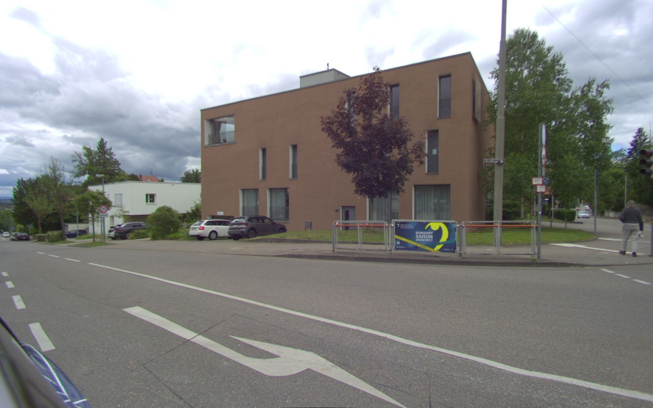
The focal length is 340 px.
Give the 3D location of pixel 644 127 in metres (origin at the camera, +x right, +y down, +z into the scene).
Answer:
(75.48, -17.08, 79.23)

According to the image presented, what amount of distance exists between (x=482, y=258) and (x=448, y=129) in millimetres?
11917

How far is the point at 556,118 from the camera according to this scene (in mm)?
18361

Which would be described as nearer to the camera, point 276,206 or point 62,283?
point 62,283

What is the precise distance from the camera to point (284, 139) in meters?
26.2

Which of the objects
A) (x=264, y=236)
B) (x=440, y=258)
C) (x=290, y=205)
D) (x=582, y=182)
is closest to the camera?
(x=440, y=258)

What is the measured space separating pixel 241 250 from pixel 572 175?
16.8m

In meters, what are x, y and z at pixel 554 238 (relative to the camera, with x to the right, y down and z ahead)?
(9.66, 1.44, 14.04)

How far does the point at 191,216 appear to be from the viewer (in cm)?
4675

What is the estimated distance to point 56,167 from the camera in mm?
35614

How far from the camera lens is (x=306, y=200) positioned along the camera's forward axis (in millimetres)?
25223

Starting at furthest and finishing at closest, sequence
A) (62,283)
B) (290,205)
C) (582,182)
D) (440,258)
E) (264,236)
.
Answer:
(290,205)
(264,236)
(582,182)
(440,258)
(62,283)

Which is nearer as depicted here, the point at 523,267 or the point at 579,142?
the point at 523,267

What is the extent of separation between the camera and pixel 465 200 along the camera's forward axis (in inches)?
759

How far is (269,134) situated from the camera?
27.0m

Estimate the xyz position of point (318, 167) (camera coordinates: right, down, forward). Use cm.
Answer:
(-21, -252, 2458)

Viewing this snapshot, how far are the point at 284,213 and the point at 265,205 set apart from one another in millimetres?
1820

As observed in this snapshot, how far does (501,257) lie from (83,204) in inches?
1182

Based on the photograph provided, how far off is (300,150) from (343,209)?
220 inches

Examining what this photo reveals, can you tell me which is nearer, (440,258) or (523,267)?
(523,267)

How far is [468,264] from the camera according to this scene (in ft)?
30.7

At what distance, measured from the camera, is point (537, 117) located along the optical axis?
59.4ft

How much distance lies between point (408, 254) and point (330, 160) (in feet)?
45.6
